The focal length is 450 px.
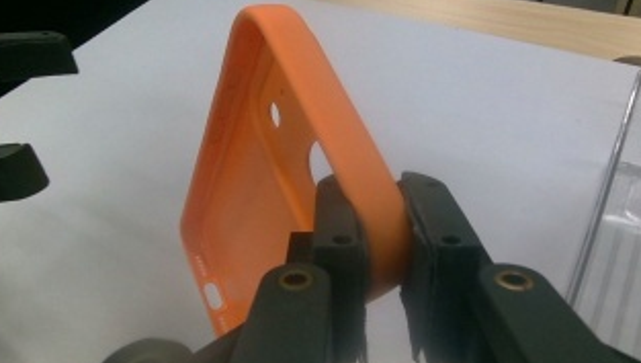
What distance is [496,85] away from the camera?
35.1 cm

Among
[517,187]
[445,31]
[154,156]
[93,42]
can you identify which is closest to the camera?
[517,187]

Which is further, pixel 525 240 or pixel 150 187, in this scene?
pixel 150 187

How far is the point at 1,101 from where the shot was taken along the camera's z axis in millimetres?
483

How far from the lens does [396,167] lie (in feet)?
1.039

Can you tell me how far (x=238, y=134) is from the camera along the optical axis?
143 mm

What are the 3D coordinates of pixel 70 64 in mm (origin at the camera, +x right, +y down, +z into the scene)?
(-141, -66, 254)

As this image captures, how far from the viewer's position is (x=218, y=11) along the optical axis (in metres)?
0.524

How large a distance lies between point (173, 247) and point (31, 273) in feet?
0.342

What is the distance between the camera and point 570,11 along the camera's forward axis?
429mm

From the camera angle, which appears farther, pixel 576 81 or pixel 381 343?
pixel 576 81

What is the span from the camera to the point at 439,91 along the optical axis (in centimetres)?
36.0

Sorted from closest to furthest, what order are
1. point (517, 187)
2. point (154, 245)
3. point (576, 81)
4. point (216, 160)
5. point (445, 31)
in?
point (216, 160) < point (517, 187) < point (154, 245) < point (576, 81) < point (445, 31)

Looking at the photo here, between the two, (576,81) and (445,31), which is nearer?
(576,81)

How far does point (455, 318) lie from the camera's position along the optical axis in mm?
69

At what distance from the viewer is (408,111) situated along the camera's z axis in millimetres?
352

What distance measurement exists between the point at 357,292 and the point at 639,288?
0.760ft

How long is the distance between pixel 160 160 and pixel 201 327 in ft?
0.518

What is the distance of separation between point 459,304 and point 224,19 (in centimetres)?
50.0

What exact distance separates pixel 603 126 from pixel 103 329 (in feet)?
1.172

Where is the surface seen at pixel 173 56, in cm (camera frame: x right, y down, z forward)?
(-15.6, -13.3, 47.7)

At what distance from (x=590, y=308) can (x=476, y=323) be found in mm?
205

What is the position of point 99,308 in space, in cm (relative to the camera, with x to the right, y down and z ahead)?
(-14.1, 8.1, 28.8)
